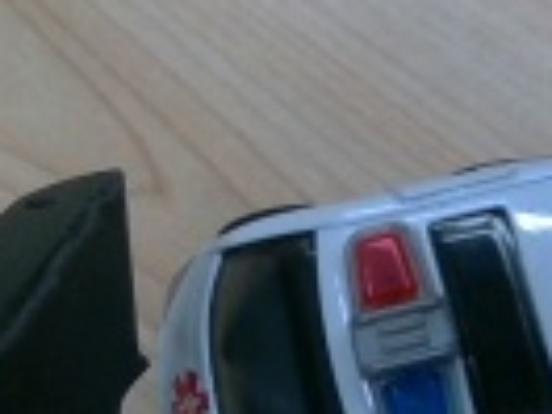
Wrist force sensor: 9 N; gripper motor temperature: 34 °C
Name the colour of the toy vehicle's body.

White.

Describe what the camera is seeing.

A toy vehicle with a light bar on its roof rests on a surface with visible wood grain, and only part of it is in view. A dark, angular shape, probably part of the gripper, shows at the left edge. The picture is somewhat blurry.

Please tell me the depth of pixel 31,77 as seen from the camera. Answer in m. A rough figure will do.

0.14 meters

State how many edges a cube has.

A cube has twelve edges.

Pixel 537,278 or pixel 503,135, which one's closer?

Pixel 537,278

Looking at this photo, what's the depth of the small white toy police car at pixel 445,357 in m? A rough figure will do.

0.09 meters

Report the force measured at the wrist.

9 N.

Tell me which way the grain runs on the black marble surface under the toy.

It isn't black marble; it's light wood-grain.

